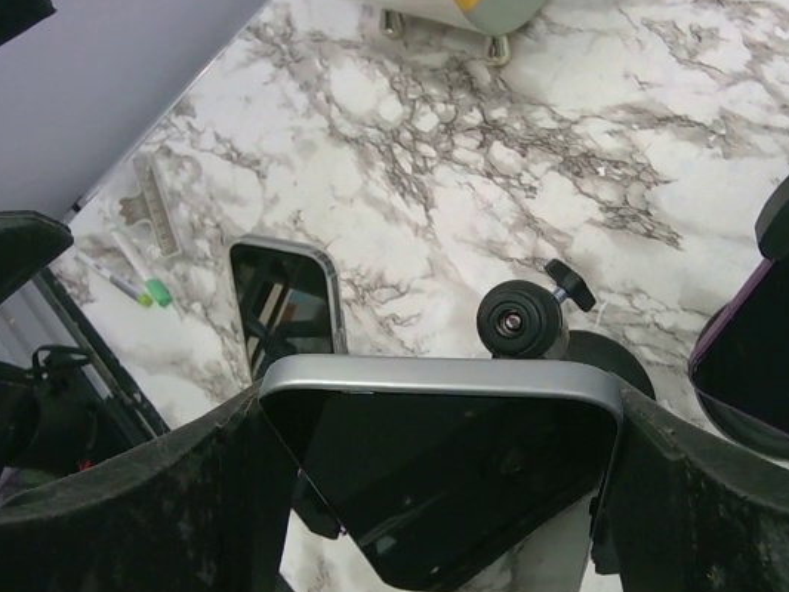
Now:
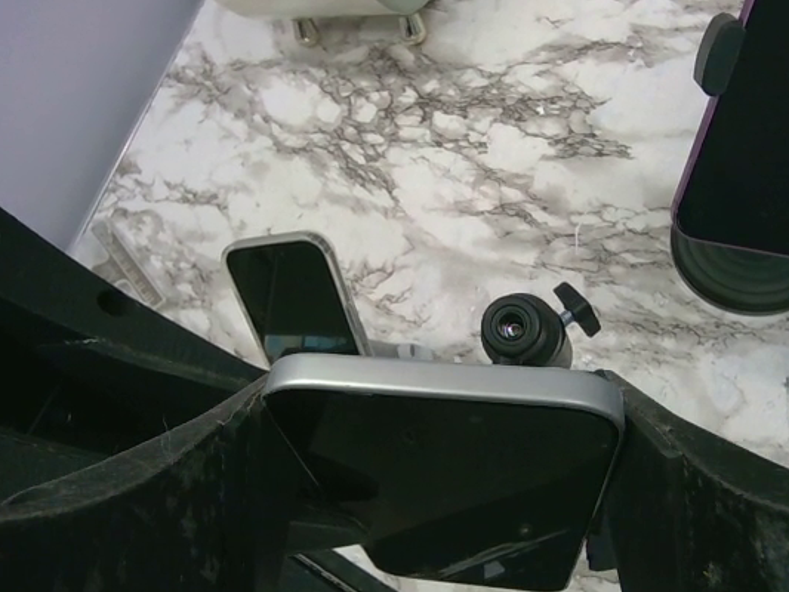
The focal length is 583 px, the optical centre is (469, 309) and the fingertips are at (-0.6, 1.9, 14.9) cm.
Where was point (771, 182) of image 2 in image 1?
out of view
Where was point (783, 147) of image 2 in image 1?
out of view
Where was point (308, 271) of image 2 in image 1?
[306, 287]
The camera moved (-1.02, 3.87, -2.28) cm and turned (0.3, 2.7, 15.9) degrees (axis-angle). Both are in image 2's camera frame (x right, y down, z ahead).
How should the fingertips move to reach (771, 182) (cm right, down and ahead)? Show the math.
Match in image 1: out of view, so can't triangulate
Depth by eye: about 22.7 cm
Right of the camera: about 11.9 cm
Down from the camera: about -5.0 cm
From the fingertips = (right, down, depth) - fingertips = (11.9, -5.0, 22.7) - (-0.6, 1.9, 14.9) = (12.5, -6.9, 7.8) cm
Would closing now pinch that exact spot? no
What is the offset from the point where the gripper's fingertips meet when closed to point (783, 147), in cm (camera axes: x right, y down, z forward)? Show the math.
Match in image 1: out of view, so can't triangulate
Depth by eye: about 21.9 cm
Right of the camera: about 12.0 cm
Down from the camera: about -6.2 cm
From the fingertips = (right, down, depth) - fingertips = (12.0, -6.2, 21.9) - (-0.6, 1.9, 14.9) = (12.6, -8.1, 7.0) cm
Would closing now pinch that exact spot? no
